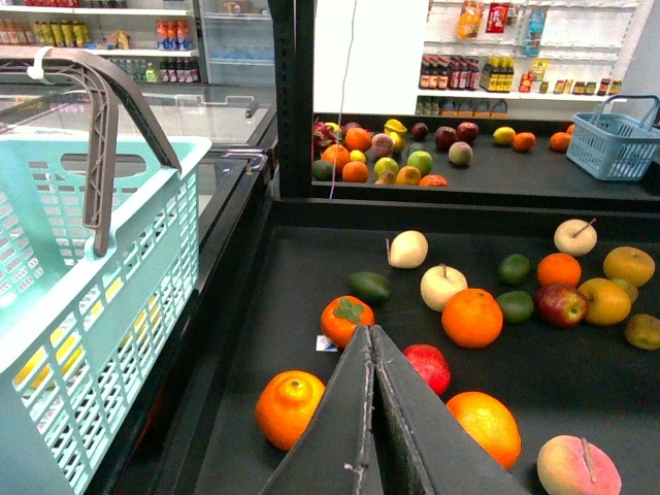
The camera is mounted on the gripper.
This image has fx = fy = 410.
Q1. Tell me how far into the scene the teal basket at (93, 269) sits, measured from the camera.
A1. around 0.260 metres

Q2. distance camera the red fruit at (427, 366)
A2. around 0.572 metres

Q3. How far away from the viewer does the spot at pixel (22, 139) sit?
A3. around 0.489 metres

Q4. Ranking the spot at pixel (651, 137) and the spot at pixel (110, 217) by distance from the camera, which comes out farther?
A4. the spot at pixel (651, 137)

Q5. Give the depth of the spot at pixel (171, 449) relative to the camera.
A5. around 0.444 metres

